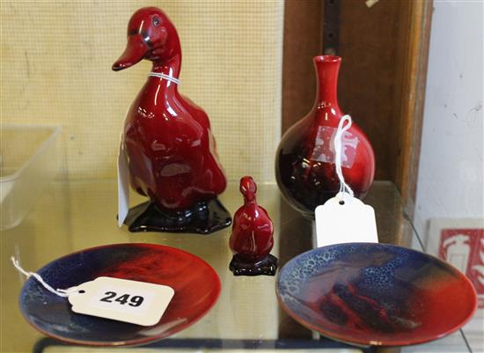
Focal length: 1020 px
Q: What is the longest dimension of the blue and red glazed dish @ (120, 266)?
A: 12.4 centimetres
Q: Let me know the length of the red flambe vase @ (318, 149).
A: 11.2 centimetres
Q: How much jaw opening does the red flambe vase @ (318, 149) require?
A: 6.6 centimetres
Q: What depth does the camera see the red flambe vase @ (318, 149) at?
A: 70.1 centimetres
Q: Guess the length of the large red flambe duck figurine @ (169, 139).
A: 15.3 centimetres
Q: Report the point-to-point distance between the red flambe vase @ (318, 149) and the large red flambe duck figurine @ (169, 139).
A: 10.2 centimetres
